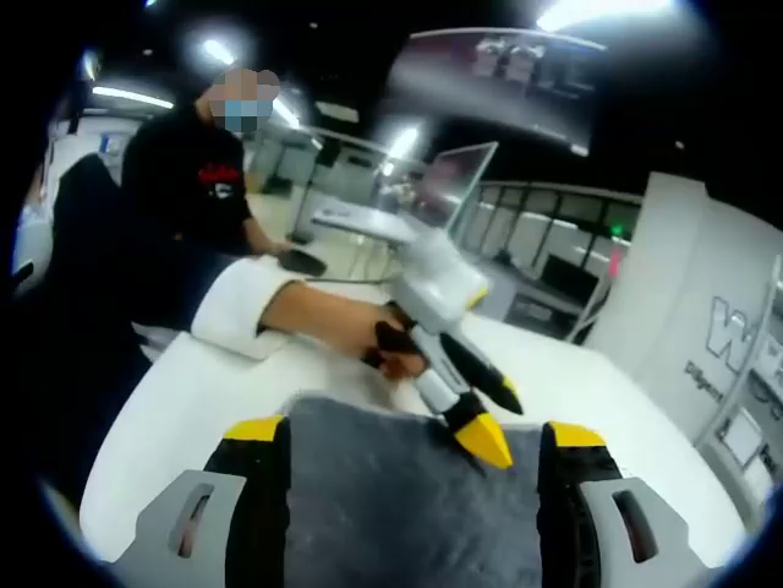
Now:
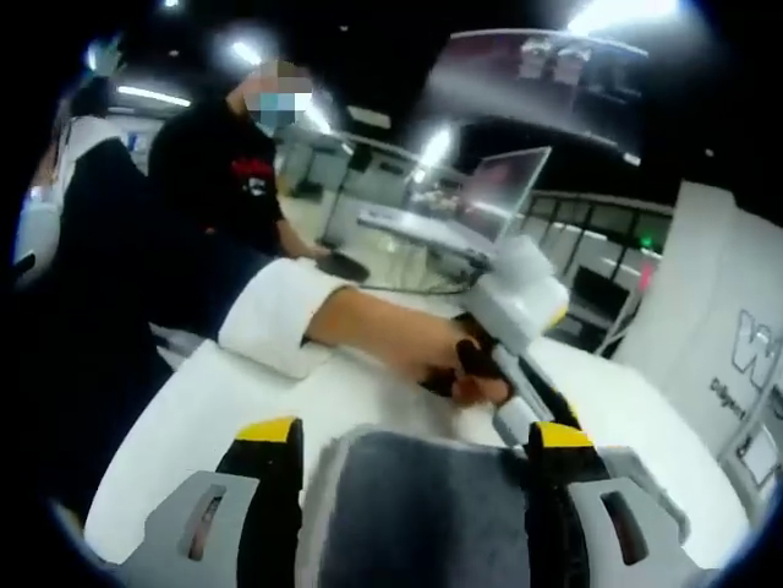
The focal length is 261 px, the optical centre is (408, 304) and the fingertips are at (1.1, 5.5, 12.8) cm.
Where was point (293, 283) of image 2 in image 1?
[251, 281]
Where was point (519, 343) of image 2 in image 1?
[435, 324]
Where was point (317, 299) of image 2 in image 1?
[268, 294]
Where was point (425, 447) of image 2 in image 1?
[358, 412]
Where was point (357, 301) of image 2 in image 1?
[304, 294]
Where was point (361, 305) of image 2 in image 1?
[307, 297]
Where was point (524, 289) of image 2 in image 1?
[437, 277]
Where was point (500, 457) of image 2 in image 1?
[427, 425]
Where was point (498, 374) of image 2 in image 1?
[416, 350]
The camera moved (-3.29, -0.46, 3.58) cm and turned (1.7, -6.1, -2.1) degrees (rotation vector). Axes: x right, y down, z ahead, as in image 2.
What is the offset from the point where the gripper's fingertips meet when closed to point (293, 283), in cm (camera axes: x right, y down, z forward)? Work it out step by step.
In image 1: (251, 281)
Lens distortion: too large to triangulate
Depth by eye ≈ 20.8 cm
Right of the camera ≈ -10.0 cm
Down from the camera ≈ -1.8 cm
Offset = (right, down, depth) - fingertips = (-10.0, -1.8, 20.8) - (1.1, 5.5, 12.8) = (-11.1, -7.3, 8.0) cm
Is that point where the fingertips would close? no
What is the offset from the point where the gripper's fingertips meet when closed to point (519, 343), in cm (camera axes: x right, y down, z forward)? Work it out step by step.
In image 1: (435, 324)
Lens distortion: too large to triangulate
Depth by eye ≈ 17.8 cm
Right of the camera ≈ 8.1 cm
Down from the camera ≈ 2.9 cm
Offset = (right, down, depth) - fingertips = (8.1, 2.9, 17.8) - (1.1, 5.5, 12.8) = (7.0, -2.6, 5.0) cm
Is that point where the fingertips would close? no
